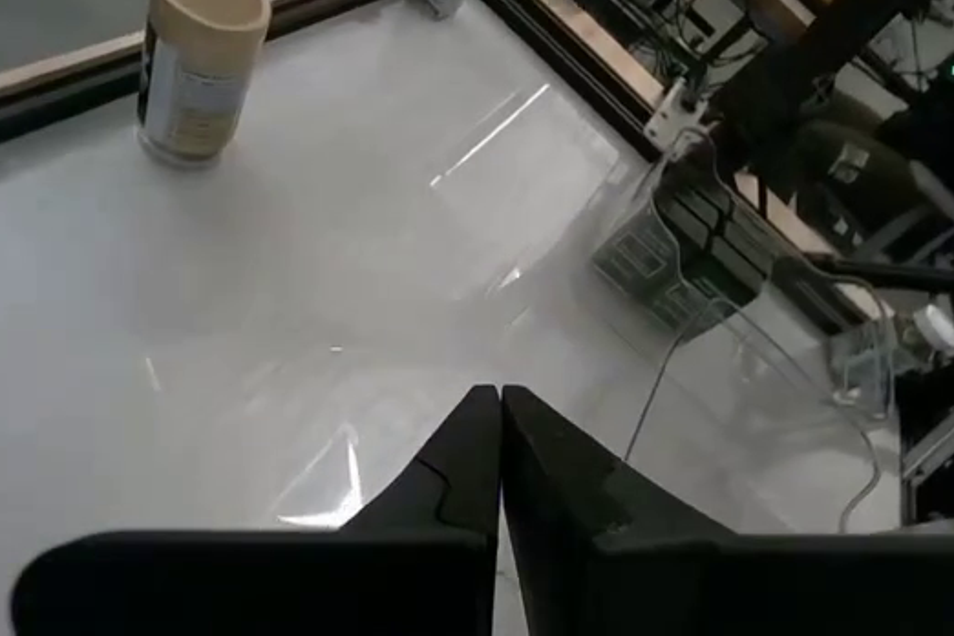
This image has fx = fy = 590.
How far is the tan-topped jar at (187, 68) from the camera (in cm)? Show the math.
Real size ~ 5.8 cm
Endpoints: (142, 63), (250, 77)
Size in the image = sqrt((250 - 142)**2 + (77 - 63)**2) = 109 px
Distance from the camera = focal length * real size / size in the image = 590 * 5.8 / 109 = 31.4 cm
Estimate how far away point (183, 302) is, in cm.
33.8
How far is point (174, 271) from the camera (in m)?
0.345
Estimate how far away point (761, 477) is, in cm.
50.4
